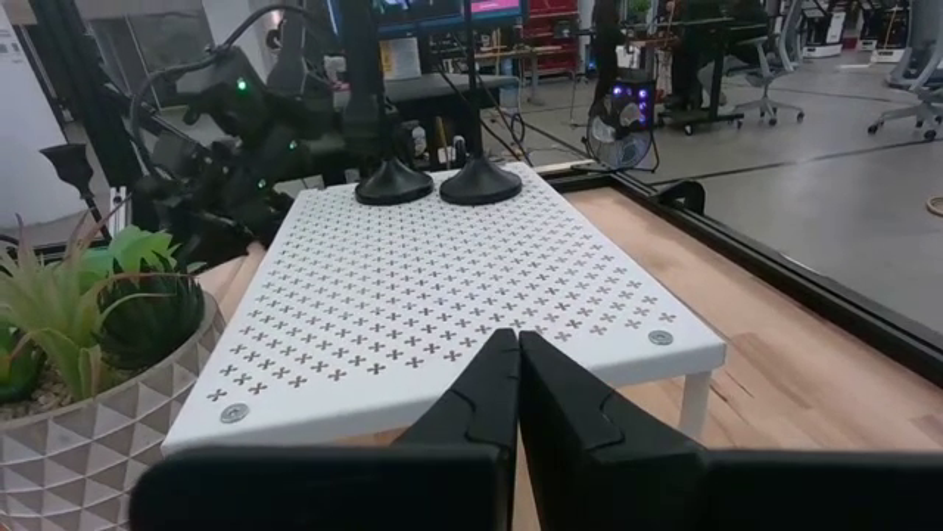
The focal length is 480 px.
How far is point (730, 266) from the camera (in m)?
0.534
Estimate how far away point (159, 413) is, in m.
0.238
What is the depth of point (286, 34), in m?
0.523
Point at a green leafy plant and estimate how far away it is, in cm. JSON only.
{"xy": [149, 326], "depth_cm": 24.0}
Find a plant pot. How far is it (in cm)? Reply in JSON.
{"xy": [80, 449], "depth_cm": 22.0}
